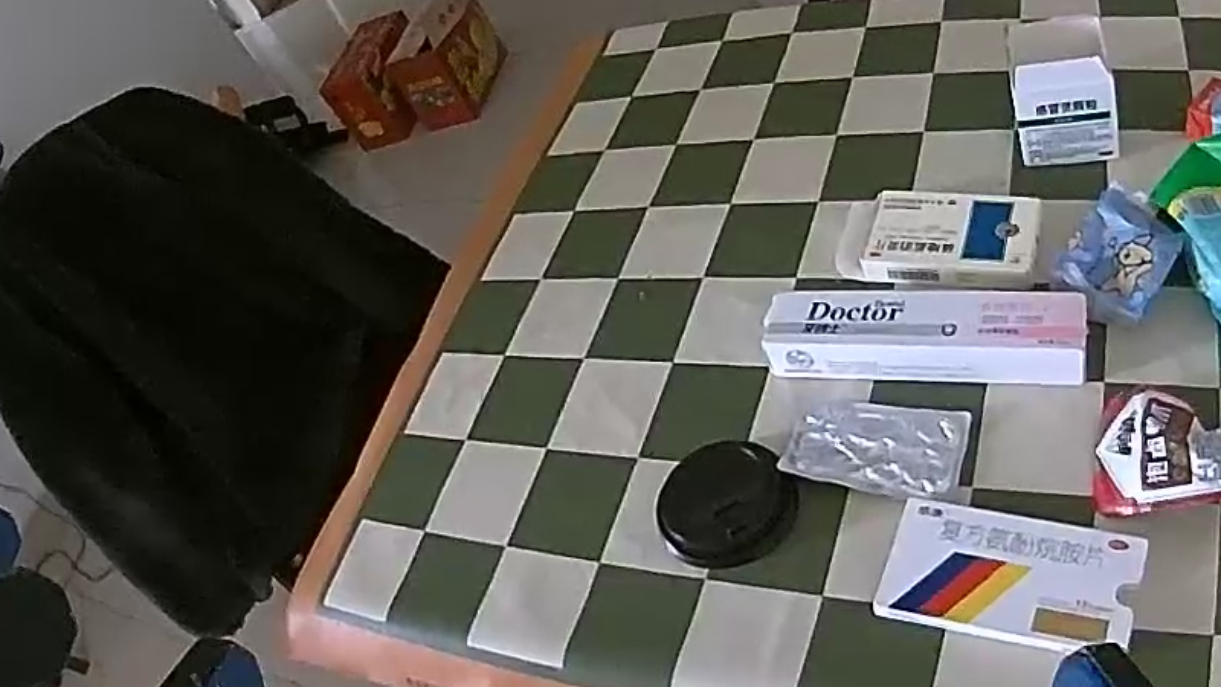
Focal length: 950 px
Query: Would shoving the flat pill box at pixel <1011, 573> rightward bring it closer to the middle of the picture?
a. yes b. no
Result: b. no
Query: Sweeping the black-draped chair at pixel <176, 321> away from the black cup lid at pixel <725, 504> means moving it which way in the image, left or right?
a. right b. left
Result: b. left
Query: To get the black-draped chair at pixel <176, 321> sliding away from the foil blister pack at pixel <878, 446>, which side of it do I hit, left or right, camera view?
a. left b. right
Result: b. right
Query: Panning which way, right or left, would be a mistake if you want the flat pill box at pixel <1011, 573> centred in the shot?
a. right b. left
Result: b. left
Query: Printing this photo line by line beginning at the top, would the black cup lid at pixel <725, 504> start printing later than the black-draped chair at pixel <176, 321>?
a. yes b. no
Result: a. yes
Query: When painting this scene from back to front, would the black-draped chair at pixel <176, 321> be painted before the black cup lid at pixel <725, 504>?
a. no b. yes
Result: b. yes
